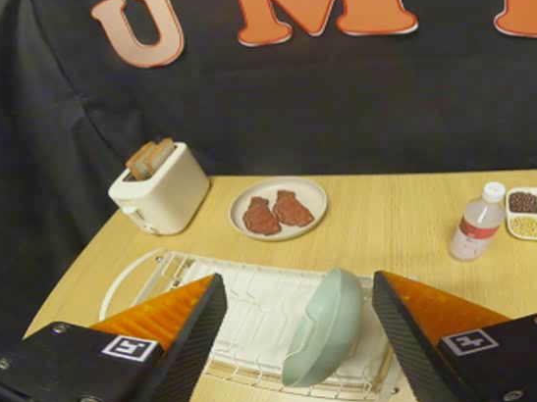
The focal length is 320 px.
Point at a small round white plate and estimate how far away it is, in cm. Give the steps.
Location: (310, 196)
Edges: (230, 209), (326, 209)
Span in pixels = 326 - 230 = 96 px
Actual span ~ 20.1 cm
Depth = focal length * actual span / span in pixels = 320 * 20.1 / 96 = 67.0 cm
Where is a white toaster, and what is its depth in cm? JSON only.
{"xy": [162, 198], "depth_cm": 59.9}
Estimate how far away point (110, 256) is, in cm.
62.1
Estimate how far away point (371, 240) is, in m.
0.539
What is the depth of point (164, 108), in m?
0.801
